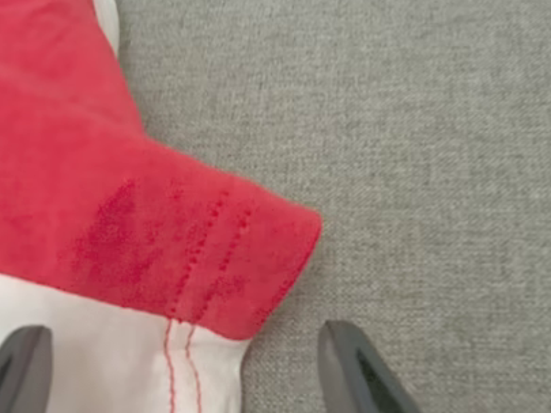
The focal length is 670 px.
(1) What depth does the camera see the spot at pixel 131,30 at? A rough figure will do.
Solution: Roughly 21 centimeters
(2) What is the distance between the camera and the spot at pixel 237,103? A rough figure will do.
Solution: Roughly 18 centimeters
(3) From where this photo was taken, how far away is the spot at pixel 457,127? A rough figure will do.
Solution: Roughly 16 centimeters
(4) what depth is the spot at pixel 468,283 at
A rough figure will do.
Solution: Roughly 14 centimeters
